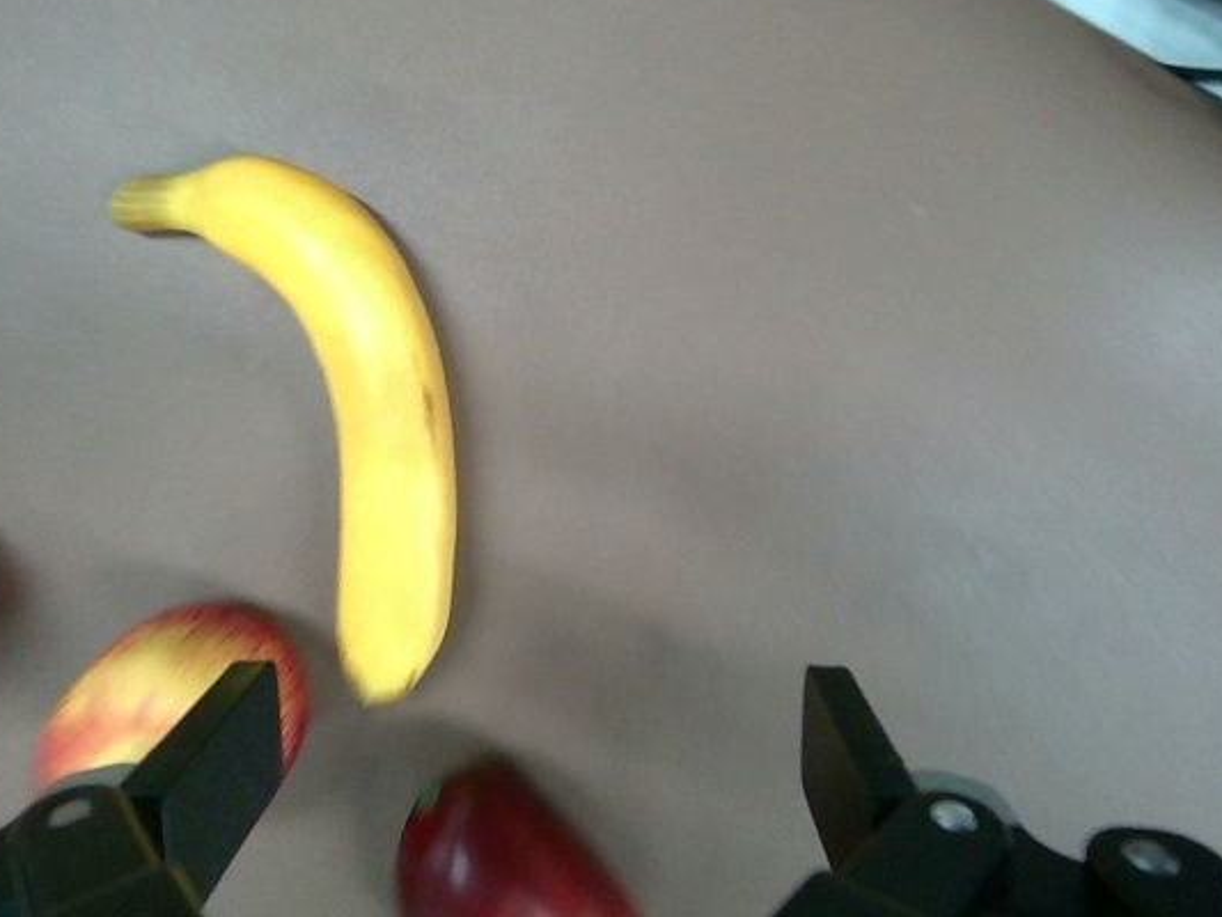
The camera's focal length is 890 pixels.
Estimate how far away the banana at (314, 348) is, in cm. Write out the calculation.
Physical size: about 16.1 cm
Edges: (218, 161), (448, 609)
Apparent size = sqrt((448 - 218)^2 + (609 - 161)^2) = 504 px
Depth = focal length * physical size / apparent size = 890 * 16.1 / 504 = 28.4 cm
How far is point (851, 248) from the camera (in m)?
0.31
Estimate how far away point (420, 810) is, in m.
0.29
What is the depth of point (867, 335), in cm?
31.5
